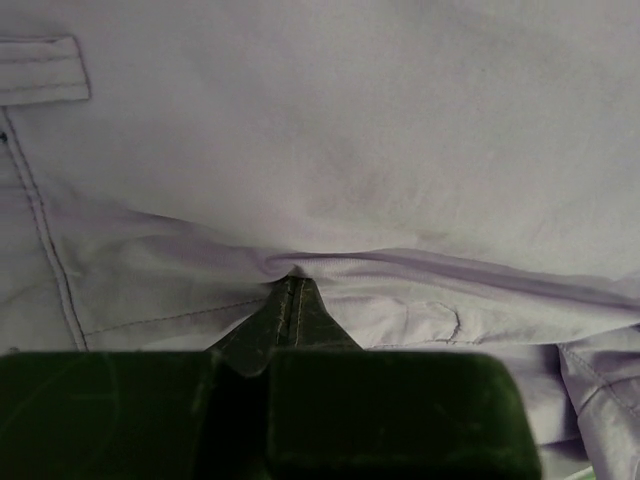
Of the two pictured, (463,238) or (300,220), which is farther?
(463,238)

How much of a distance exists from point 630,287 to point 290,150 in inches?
7.38

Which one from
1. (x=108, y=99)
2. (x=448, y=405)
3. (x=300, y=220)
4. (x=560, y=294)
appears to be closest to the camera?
(x=448, y=405)

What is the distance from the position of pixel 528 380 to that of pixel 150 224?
0.704 ft

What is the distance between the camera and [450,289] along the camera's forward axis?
0.163m

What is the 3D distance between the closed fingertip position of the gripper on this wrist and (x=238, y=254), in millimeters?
29

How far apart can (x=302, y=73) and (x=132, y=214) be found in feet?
0.211

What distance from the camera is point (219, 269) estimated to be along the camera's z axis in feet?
0.433

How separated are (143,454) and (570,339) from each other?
223mm

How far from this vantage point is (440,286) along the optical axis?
16.1 cm

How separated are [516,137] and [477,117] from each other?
18 millimetres

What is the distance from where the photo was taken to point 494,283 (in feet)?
0.565

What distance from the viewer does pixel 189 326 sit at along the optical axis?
138 millimetres

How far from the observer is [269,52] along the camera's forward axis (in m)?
0.101

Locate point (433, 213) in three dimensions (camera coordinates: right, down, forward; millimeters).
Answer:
(43, -11, 140)

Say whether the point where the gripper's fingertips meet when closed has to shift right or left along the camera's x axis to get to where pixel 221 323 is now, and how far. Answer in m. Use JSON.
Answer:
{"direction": "left", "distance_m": 0.027}

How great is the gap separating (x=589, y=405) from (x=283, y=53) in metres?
0.249

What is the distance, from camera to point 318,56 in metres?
0.104

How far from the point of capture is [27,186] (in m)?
0.105

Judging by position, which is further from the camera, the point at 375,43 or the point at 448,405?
the point at 375,43

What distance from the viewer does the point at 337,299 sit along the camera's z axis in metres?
0.153

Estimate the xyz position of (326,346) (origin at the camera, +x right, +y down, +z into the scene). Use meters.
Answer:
(0.003, 0.022, 0.083)

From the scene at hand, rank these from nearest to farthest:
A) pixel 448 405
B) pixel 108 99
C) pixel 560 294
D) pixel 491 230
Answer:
1. pixel 448 405
2. pixel 108 99
3. pixel 491 230
4. pixel 560 294

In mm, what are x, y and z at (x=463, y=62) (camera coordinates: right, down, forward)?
(44, -53, 114)

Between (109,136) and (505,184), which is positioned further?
(505,184)

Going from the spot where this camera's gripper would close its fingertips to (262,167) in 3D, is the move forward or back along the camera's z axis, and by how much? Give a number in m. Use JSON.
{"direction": "back", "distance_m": 0.033}

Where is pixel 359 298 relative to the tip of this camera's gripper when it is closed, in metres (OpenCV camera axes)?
(0.024, 0.005, 0.007)
